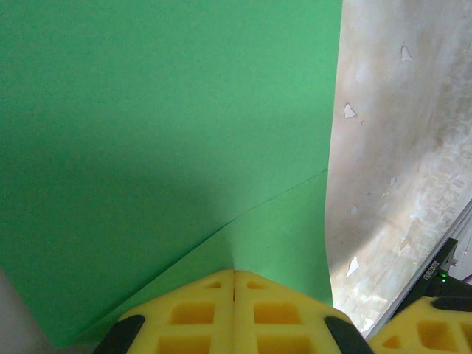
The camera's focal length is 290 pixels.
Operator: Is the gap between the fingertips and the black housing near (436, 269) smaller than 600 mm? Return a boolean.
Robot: True
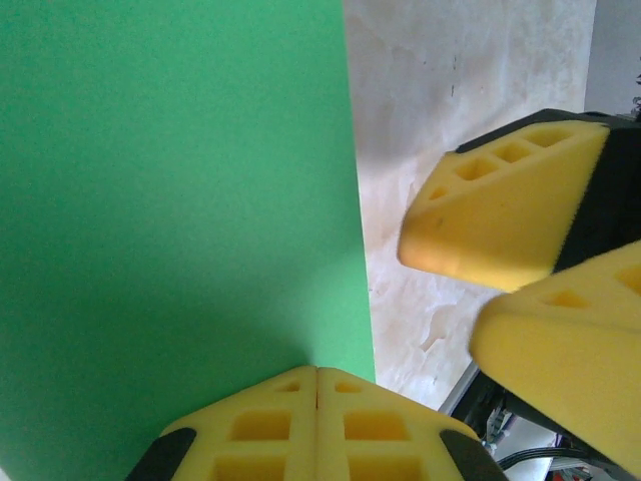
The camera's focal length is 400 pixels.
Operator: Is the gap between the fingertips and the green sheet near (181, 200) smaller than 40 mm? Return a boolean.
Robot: False
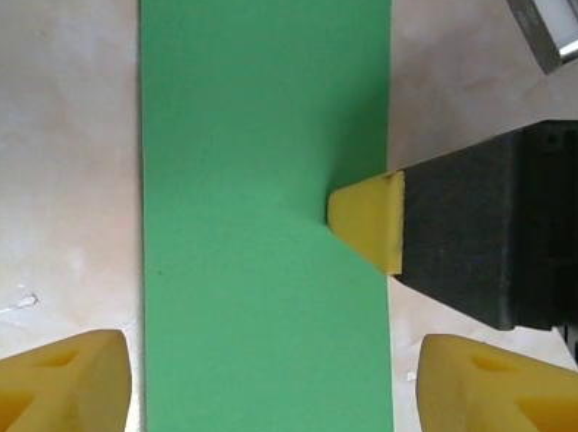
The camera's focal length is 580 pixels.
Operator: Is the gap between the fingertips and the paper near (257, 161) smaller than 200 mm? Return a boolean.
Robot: True
